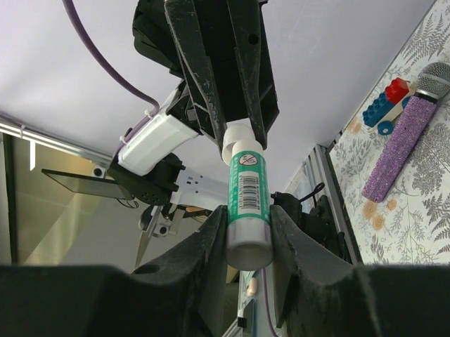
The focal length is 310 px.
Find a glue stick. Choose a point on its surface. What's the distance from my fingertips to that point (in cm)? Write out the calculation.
Where the fingertips would meet: pixel (249, 209), depth ~ 14.9 cm
Glue stick: pixel (249, 248), depth ~ 11.5 cm
Forward = object depth - fingertip depth = 11.5 - 14.9 = -3.4 cm
Right of the fingertips ~ 0.0 cm
Down from the fingertips ~ 1.1 cm
Straight-line distance = sqrt(forward**2 + right**2 + down**2) = sqrt((-3.4)**2 + 0.0**2 + 1.1**2) = 3.6 cm
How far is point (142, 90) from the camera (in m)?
0.800
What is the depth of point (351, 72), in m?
0.759
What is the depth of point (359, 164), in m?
0.637
